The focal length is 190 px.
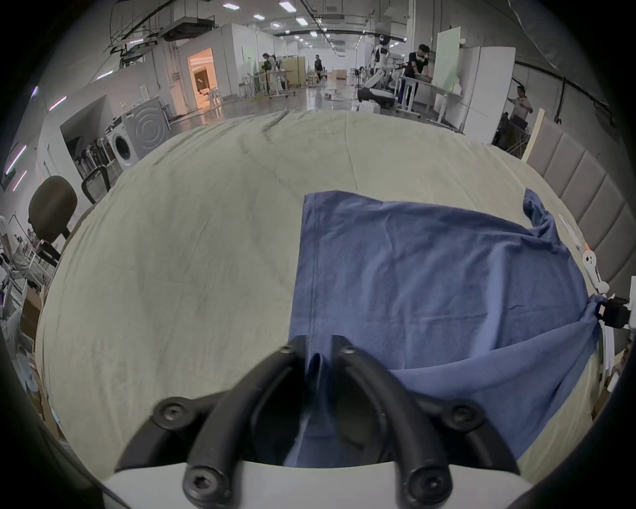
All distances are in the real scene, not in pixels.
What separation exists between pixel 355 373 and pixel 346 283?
0.100m

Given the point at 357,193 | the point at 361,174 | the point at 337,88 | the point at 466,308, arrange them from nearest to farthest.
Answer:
the point at 466,308
the point at 357,193
the point at 361,174
the point at 337,88

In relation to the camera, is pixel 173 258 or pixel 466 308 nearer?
pixel 466 308

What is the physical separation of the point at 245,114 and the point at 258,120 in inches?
133.89

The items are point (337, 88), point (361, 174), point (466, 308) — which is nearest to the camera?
point (466, 308)

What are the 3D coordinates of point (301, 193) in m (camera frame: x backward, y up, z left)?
(-0.245, 0.083, 0.023)

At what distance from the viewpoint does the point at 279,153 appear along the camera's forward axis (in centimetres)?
32.8

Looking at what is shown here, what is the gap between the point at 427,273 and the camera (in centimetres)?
16.6

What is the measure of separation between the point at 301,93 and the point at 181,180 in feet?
17.505

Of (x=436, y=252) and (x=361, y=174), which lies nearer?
(x=436, y=252)

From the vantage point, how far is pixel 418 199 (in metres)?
0.243

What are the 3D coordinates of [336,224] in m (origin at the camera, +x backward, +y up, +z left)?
(-0.207, 0.034, -0.020)

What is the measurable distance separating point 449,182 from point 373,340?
324 millimetres

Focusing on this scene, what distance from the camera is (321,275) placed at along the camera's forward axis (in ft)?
0.563

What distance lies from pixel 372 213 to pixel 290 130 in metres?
0.375

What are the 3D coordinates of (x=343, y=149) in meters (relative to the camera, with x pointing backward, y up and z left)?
(-0.336, 0.209, -0.049)

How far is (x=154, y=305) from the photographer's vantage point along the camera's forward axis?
150mm

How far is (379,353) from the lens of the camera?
12.7 cm

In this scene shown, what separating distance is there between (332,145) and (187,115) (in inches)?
272.93

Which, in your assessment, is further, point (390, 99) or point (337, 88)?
point (337, 88)

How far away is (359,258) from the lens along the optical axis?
18.2 centimetres

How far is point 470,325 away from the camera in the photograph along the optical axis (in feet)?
0.431

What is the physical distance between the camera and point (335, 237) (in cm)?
19.7
